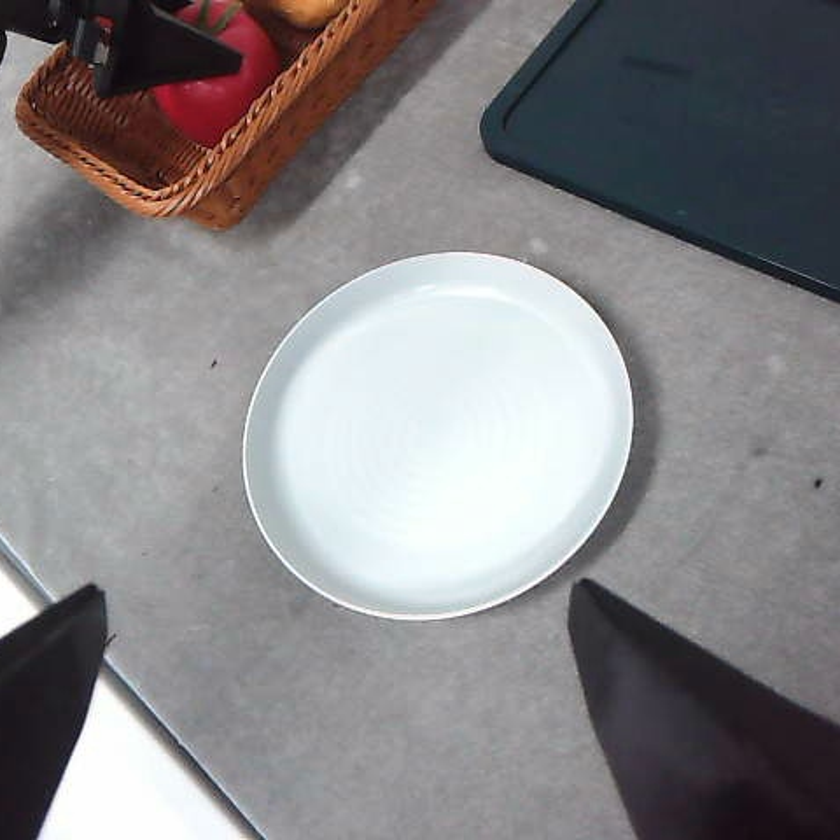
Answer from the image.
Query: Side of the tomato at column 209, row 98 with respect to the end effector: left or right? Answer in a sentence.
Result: Relative to the gripper, the tomato at column 209, row 98 is on the left.
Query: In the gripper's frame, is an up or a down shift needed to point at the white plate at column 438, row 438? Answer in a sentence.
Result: In the end effector's frame, pointing straight at the white plate at column 438, row 438 requires the gripper to move down.
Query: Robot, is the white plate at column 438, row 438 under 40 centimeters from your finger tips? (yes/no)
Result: yes
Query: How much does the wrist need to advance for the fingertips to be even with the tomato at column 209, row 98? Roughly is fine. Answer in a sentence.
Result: Only counting the approach direction, the tomato at column 209, row 98 is forward of the fingertip plane by 40 centimeters.
